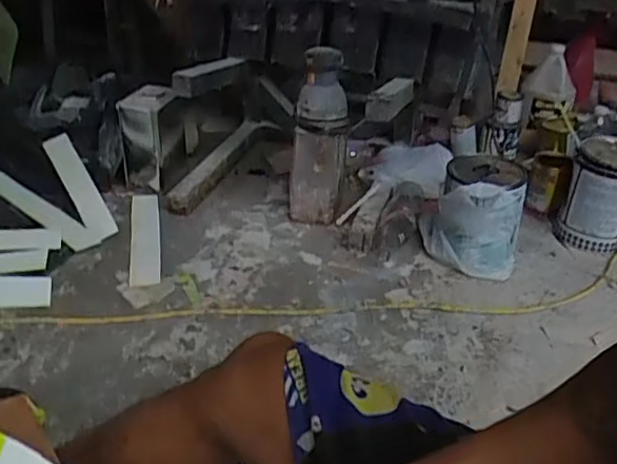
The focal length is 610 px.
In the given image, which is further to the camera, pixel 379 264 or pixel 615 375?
pixel 379 264

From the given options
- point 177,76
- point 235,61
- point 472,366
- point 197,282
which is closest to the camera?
point 472,366

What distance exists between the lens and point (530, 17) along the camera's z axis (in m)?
1.659

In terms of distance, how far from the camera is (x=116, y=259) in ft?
4.406

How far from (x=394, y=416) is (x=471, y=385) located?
543 mm

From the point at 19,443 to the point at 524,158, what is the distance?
1.547 meters

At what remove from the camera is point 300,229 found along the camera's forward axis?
1416 millimetres

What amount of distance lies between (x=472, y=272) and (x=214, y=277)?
542 mm

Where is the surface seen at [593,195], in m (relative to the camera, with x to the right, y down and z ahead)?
(0.626, -0.080, 1.332)

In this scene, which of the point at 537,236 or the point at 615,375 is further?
the point at 537,236

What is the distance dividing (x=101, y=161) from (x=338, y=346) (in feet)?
2.596

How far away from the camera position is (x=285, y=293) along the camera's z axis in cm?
121.7

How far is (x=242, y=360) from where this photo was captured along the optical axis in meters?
0.593

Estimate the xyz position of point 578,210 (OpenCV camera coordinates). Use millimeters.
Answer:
(606, -48, 1360)

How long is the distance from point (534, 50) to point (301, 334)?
3.668 feet

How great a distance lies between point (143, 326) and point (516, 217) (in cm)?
76.1

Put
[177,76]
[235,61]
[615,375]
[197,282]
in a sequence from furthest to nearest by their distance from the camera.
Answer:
1. [235,61]
2. [177,76]
3. [197,282]
4. [615,375]

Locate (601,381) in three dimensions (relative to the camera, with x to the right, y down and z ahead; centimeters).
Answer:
(20.9, 10.6, 43.2)

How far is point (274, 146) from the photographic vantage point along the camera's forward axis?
172.7 cm

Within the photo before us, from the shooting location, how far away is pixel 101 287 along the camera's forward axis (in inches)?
48.45

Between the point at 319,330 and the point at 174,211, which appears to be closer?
the point at 319,330

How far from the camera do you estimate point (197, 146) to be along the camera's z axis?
6.223 feet

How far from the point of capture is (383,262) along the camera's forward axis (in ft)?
4.270
